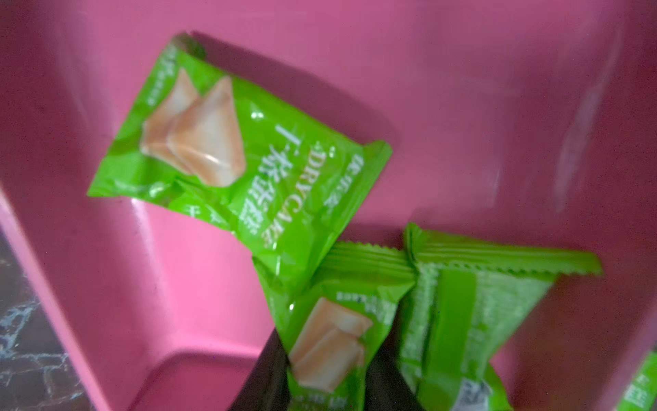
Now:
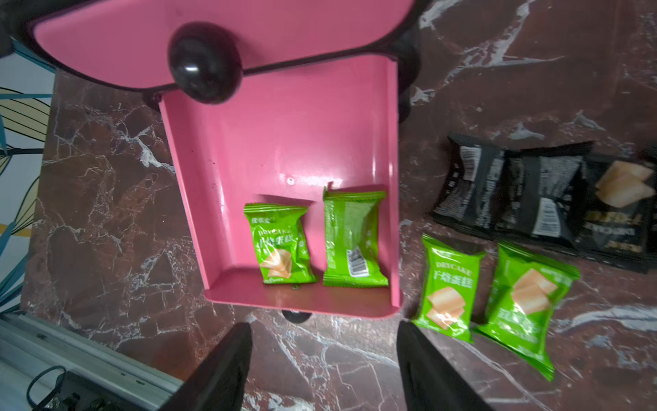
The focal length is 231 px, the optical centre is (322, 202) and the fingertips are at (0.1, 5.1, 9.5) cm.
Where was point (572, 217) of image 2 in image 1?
out of view
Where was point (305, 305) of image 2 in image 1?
out of view
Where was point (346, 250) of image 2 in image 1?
[464, 379]
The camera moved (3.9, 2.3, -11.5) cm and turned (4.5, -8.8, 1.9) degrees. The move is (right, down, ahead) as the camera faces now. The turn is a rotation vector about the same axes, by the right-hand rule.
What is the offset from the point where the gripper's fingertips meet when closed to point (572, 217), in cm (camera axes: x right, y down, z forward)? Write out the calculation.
In image 1: out of view, so can't triangulate
Estimated depth ≈ 17.7 cm
Right of the camera = (x − centre x) × depth ÷ focal length = (572 − 322) × 17.7 ÷ 231 = 19.2 cm
Down from the camera = (y − centre y) × depth ÷ focal length = (217 − 202) × 17.7 ÷ 231 = 1.1 cm
From the fingertips = (right, down, depth) − fingertips = (19.2, 1.1, 17.7) − (0.1, 5.1, 9.5) = (19.1, -4.0, 8.2) cm
Between the fingers? no
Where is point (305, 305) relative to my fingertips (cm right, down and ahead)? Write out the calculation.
In image 1: out of view, so can't triangulate
Estimated depth ≈ 18.4 cm
Right of the camera ≈ -1.4 cm
Down from the camera ≈ 7.7 cm
From the fingertips = (right, down, depth) − fingertips = (-1.4, 7.7, 18.4) − (0.1, 5.1, 9.5) = (-1.5, 2.6, 8.9) cm
Between the fingers? no
